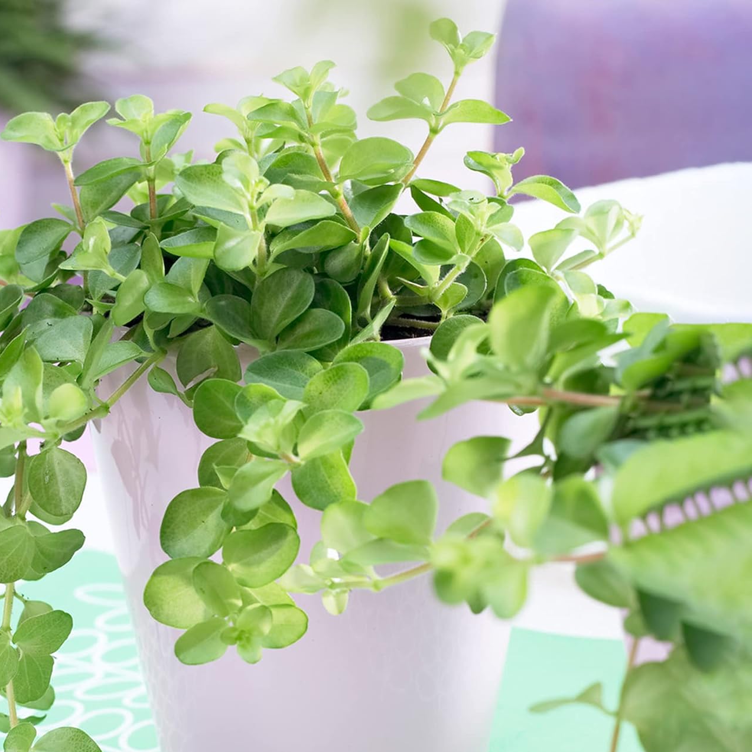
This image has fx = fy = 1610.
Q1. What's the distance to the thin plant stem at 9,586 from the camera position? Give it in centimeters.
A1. 42.8

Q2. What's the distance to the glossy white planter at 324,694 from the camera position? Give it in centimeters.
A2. 43.9

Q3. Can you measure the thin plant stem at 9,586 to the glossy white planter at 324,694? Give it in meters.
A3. 0.090

